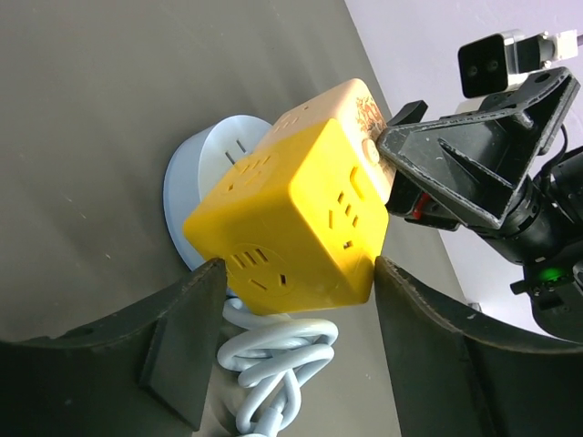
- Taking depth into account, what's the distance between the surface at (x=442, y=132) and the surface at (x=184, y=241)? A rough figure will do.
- 14 cm
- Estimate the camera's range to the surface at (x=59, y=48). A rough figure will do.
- 15 cm
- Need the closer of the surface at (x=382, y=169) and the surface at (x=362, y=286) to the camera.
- the surface at (x=362, y=286)
